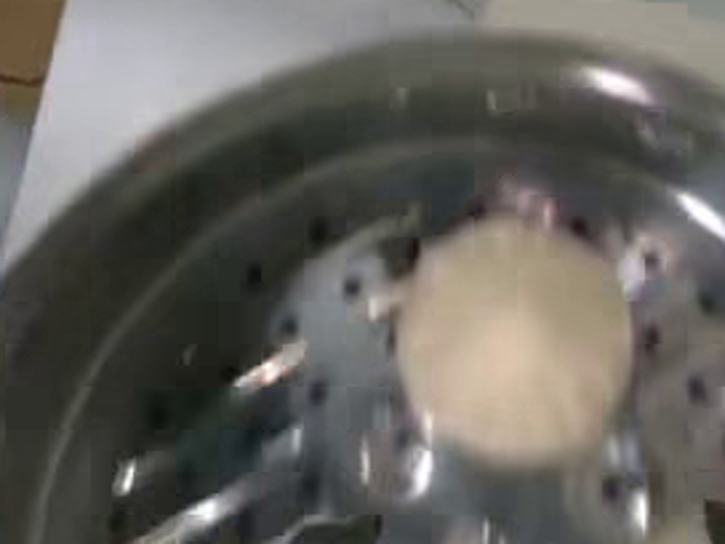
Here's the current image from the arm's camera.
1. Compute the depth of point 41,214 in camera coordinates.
Roughly 47.3 cm.
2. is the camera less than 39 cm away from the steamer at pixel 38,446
Yep.
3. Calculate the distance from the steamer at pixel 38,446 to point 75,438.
Roughly 1.4 cm.
